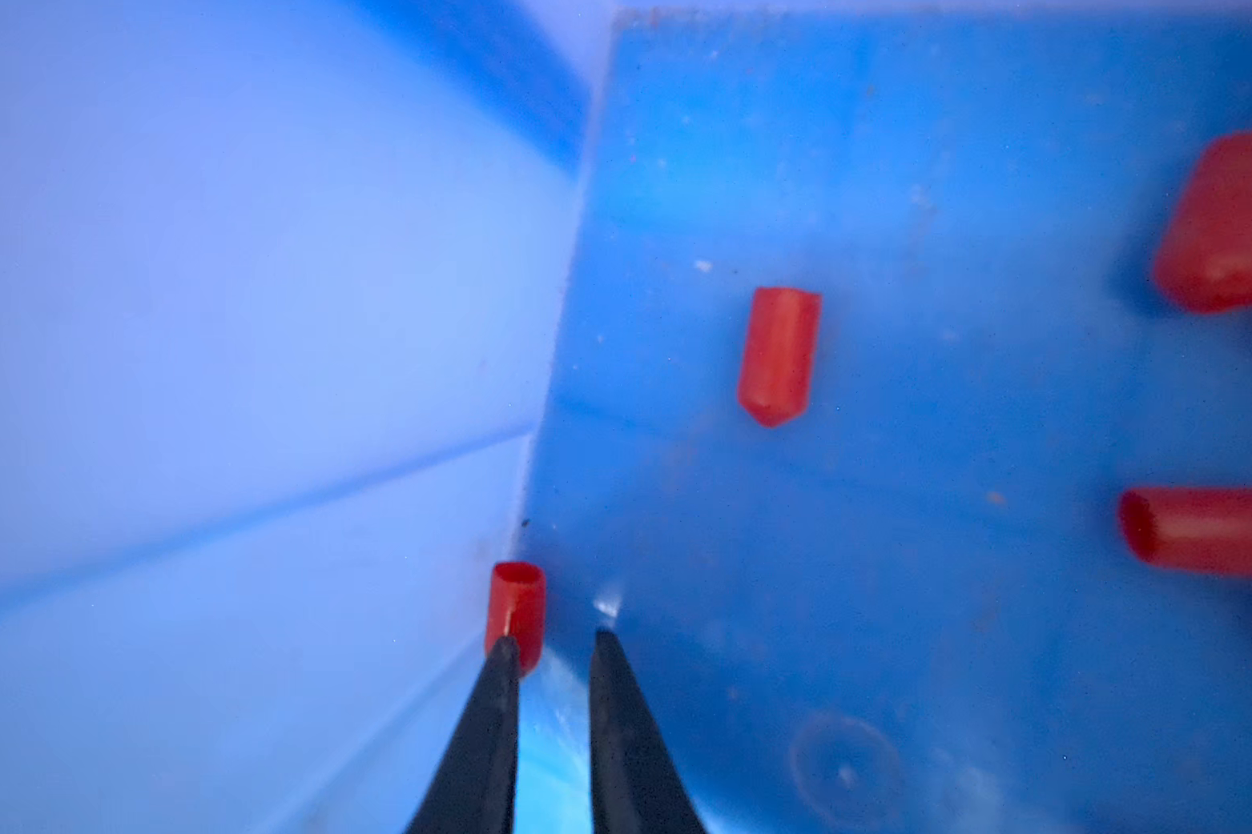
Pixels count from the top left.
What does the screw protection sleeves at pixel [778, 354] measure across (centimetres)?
Around 1.1 cm across.
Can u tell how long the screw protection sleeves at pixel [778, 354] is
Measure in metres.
It comes to about 0.022 m.
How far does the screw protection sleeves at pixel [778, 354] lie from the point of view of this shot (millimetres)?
That's 85 mm.
